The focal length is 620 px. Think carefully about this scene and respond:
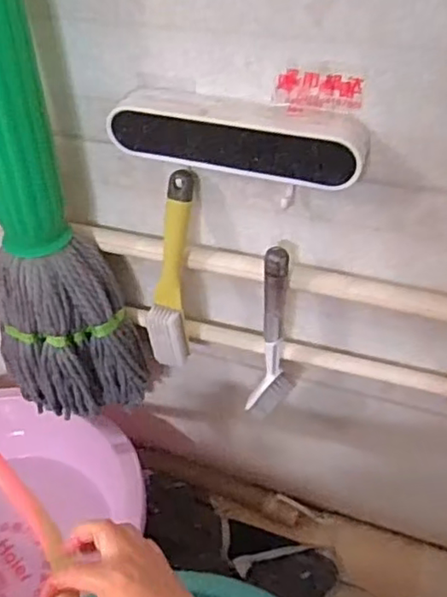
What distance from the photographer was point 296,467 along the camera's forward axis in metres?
0.926

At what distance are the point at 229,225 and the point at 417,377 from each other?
0.878ft

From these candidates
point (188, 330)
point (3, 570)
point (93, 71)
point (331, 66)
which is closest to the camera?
point (331, 66)

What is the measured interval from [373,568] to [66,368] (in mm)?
544

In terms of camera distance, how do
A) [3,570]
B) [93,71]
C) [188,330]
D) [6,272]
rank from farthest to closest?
[3,570], [188,330], [6,272], [93,71]

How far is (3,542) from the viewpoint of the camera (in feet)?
2.996

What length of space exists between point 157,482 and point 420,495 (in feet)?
1.259

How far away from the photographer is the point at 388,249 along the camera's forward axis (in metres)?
0.601

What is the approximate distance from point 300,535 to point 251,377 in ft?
0.957

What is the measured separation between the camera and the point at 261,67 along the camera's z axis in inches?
20.24

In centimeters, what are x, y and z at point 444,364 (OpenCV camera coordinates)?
(23.8, 7.0, 69.3)

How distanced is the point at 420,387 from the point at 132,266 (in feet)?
1.161

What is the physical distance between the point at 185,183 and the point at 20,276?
20.2 centimetres

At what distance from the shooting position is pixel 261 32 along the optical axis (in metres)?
0.495

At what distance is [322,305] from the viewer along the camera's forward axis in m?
0.689

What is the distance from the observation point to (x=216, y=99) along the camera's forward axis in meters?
0.539

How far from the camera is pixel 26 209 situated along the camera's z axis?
1.897 feet

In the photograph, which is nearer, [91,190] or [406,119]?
[406,119]

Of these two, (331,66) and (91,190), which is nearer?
(331,66)

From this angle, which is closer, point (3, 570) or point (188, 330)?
point (188, 330)

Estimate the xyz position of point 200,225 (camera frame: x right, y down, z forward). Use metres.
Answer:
(-0.025, -0.078, 0.652)

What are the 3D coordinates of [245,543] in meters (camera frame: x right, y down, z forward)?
(0.030, 0.356, 0.926)

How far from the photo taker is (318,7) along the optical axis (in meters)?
0.470
